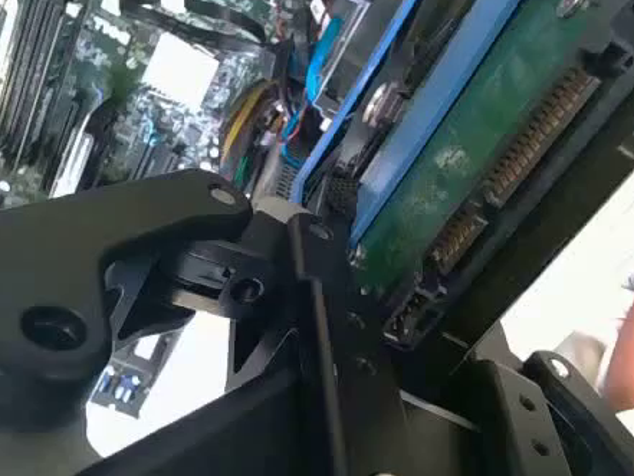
Between point (13, 249) and point (59, 137), the one that lies farther from the camera is point (59, 137).
The picture puts point (375, 148) at a depth of 14.4 cm.
Straight-line distance, point (588, 331) to point (13, 249): 80.1 cm.
The segment joining point (375, 148) and point (370, 463) has a length of 9.3 cm.
The picture puts point (370, 463) at a depth of 6.6 cm.
In this image, the depth of point (588, 331) is roughly 75.0 cm.
